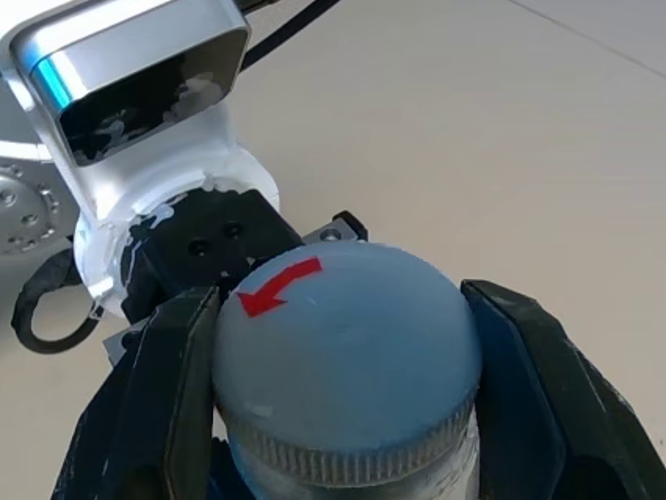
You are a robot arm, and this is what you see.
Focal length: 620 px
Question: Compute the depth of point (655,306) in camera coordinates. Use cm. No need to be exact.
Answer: 35 cm

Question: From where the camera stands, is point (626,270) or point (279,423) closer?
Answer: Point (279,423)

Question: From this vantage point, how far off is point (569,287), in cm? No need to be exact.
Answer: 36 cm

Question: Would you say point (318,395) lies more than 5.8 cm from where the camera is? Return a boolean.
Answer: True

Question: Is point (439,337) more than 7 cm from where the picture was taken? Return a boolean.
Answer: True

